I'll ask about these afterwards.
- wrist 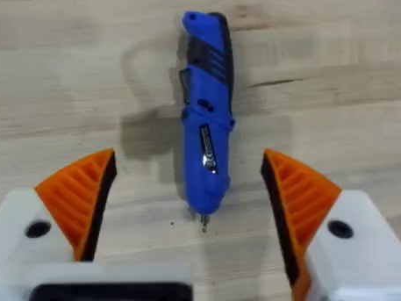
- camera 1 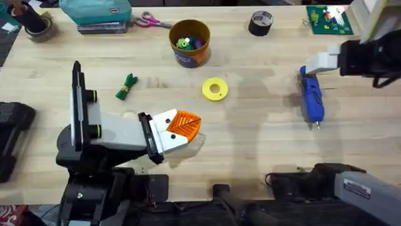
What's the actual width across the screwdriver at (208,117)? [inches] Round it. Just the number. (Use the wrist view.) 2
